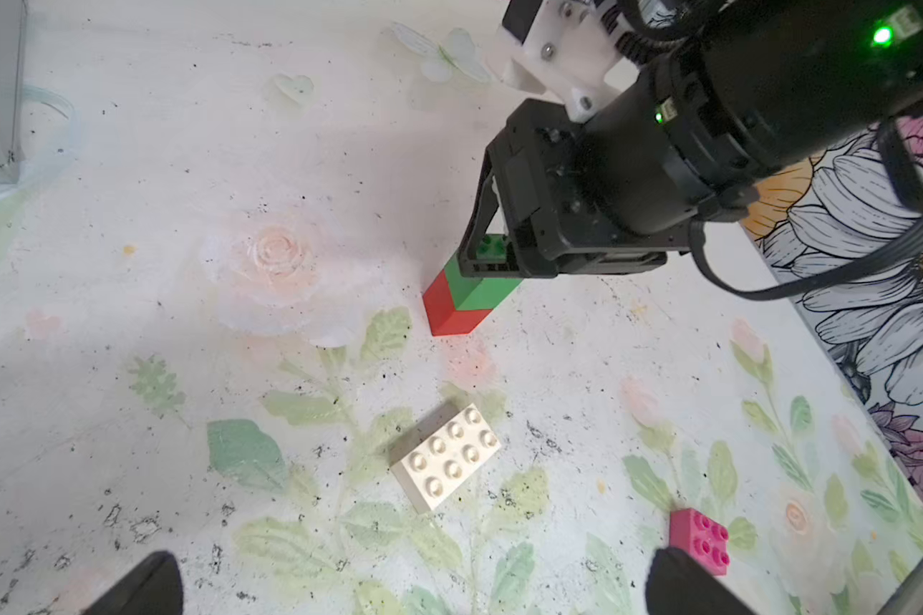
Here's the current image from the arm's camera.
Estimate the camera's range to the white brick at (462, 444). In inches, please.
Around 11.7in
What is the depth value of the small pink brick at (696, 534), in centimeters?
Around 33.6cm
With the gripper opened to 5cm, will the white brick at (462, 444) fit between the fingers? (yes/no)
Yes
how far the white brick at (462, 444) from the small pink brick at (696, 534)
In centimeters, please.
Around 18.5cm
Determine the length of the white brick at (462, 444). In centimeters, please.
Around 6.6cm
